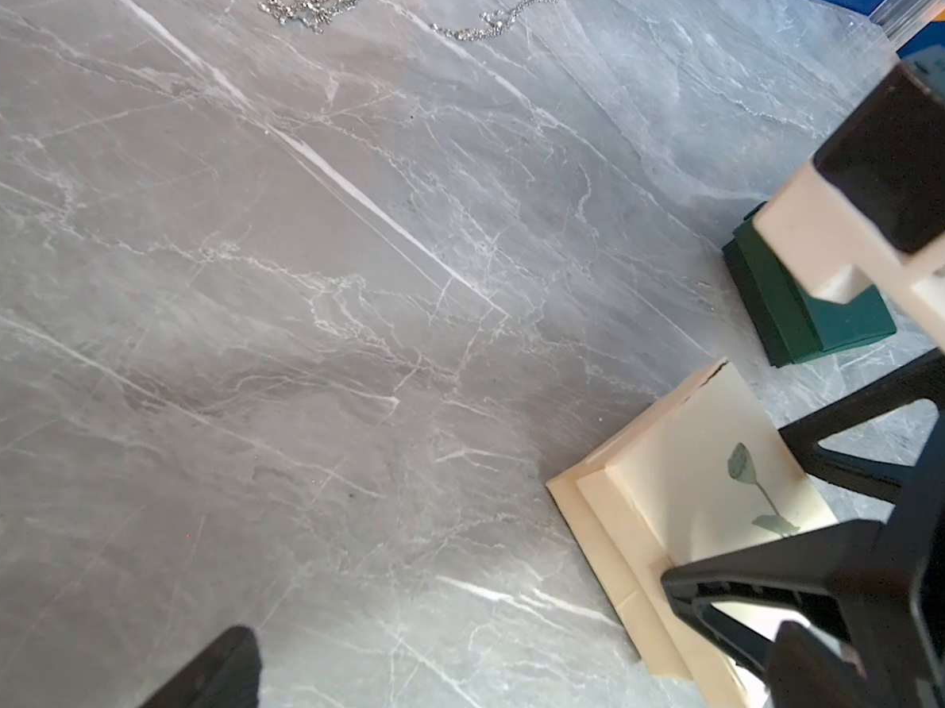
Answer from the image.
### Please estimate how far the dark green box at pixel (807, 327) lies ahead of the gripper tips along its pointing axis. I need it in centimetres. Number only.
21.2

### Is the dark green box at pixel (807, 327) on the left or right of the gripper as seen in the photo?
right

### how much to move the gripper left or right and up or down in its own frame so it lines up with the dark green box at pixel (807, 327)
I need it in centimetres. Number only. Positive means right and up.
(16.3, -3.7)

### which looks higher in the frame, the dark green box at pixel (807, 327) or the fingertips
the dark green box at pixel (807, 327)

